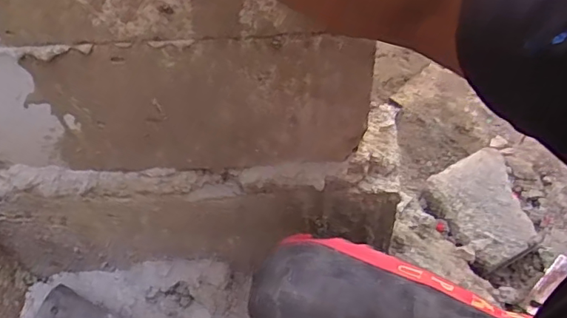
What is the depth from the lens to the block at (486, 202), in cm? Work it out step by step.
Edge pixels: (454, 163), (507, 260)
Actual span across the line of sight ≈ 19.8 cm
Span in pixels = sqrt((507 - 454)^2 + (260 - 163)^2) = 111 px
Focal length ≈ 530 px
Distance from the camera = focal length * actual span / span in pixels = 530 * 19.8 / 111 = 94.5 cm
